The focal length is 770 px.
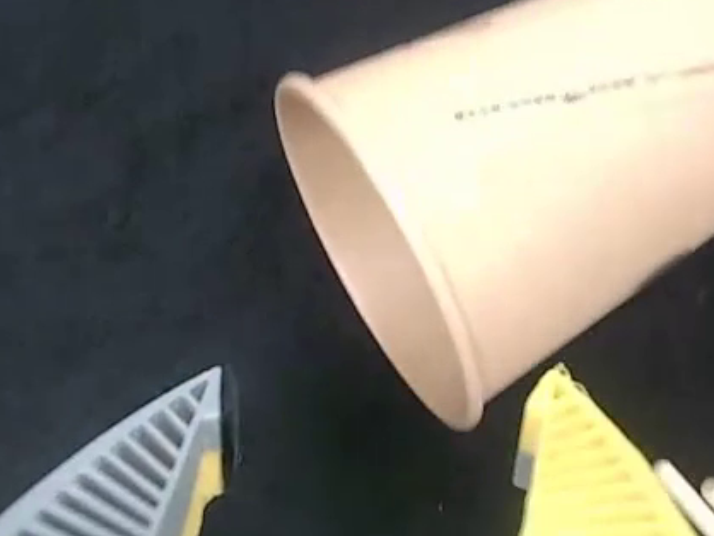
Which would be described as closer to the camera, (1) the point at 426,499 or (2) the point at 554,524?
(2) the point at 554,524

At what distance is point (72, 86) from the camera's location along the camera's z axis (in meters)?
0.173

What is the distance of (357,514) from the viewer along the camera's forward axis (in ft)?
0.648

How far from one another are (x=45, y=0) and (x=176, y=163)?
4.6 centimetres

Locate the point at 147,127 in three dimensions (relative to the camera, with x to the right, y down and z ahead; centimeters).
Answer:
(-4.8, -3.3, 17.7)

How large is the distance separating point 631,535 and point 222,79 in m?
0.128

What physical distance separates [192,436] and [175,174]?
0.086 meters

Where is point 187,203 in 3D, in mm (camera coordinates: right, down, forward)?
(-40, -15, 180)

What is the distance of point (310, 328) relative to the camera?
0.189 metres

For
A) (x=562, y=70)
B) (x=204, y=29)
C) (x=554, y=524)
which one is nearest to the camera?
(x=554, y=524)

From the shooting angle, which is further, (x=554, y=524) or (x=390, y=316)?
(x=390, y=316)

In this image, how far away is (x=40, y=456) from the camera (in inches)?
7.24

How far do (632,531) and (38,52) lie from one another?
5.97 inches

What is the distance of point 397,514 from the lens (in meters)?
0.199

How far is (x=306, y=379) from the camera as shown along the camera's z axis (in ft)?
0.626

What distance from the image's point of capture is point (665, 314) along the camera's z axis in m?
0.200

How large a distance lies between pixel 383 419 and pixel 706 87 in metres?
0.104

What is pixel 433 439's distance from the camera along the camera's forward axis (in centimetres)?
19.7

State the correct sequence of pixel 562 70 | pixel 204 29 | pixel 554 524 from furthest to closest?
pixel 204 29
pixel 562 70
pixel 554 524

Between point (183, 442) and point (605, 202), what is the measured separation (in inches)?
2.88

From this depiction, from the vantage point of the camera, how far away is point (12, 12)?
0.554 feet

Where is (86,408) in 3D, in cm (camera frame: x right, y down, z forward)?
(-6.6, 3.4, 18.4)

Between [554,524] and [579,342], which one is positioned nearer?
[554,524]
